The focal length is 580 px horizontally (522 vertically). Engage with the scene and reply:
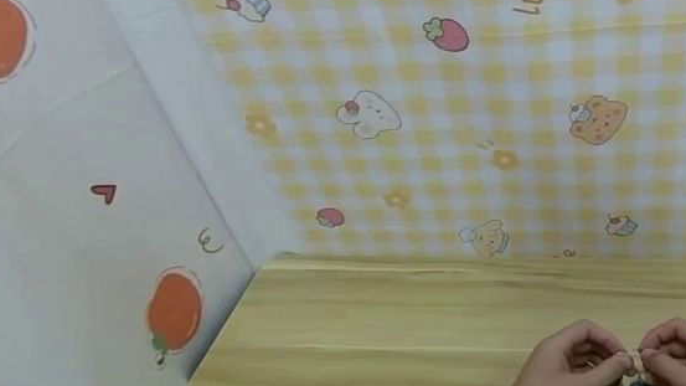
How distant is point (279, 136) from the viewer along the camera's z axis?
2.429ft

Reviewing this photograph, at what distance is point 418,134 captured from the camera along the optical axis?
0.68 meters

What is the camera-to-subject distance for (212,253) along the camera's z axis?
2.716ft

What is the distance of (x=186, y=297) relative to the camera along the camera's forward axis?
0.79m

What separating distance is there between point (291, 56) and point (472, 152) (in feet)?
0.74

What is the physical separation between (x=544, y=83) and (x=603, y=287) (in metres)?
0.31

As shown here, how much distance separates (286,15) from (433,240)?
366 mm

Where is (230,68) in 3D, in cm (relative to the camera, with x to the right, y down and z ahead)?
(-11.5, -15.0, 68.8)

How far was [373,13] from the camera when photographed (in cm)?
58.5

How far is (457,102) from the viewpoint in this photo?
628 millimetres

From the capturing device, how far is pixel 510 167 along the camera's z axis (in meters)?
0.67

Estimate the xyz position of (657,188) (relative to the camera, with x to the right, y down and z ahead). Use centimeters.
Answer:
(36.7, -0.4, 62.4)

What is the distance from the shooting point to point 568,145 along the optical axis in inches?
24.32

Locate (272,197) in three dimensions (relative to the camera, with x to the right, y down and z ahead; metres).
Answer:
(-0.085, 0.006, 0.818)

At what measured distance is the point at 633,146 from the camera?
59.6 centimetres
